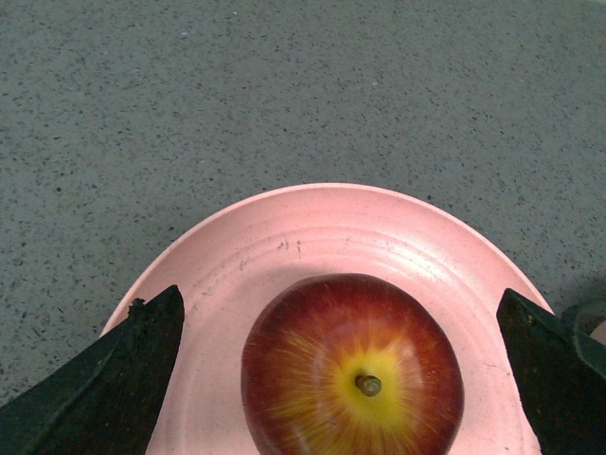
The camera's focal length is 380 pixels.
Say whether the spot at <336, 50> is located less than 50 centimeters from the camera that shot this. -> yes
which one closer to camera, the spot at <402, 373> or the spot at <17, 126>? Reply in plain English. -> the spot at <402, 373>
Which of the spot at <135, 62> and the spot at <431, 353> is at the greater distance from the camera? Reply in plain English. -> The more distant is the spot at <135, 62>.
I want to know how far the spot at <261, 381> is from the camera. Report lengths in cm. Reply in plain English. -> 11.6 centimeters, roughly.
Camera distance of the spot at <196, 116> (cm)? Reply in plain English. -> The camera is 23.8 centimeters from the spot at <196, 116>.
